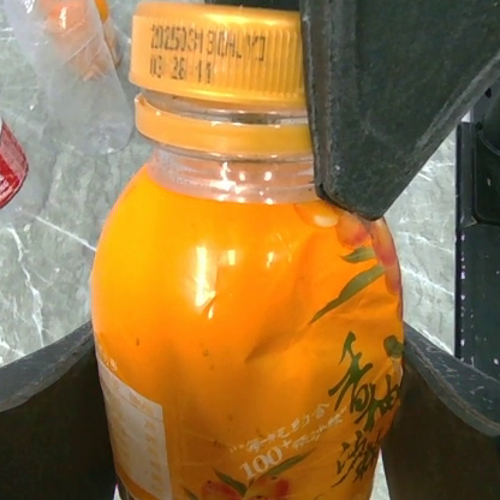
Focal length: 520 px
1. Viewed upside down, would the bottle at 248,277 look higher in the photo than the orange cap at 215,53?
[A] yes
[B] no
A
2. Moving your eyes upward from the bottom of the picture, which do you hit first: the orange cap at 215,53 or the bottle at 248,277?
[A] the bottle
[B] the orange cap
A
